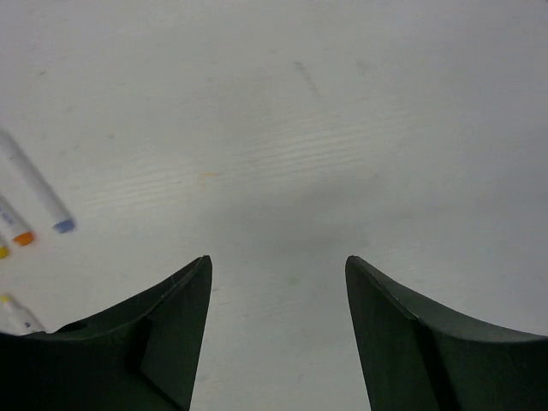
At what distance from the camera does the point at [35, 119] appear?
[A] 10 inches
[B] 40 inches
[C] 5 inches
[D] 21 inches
[A] 10 inches
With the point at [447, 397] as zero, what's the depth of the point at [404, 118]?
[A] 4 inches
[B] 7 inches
[B] 7 inches
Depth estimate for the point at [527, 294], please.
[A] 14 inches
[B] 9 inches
[B] 9 inches
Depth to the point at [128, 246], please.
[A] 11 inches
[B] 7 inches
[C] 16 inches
[A] 11 inches
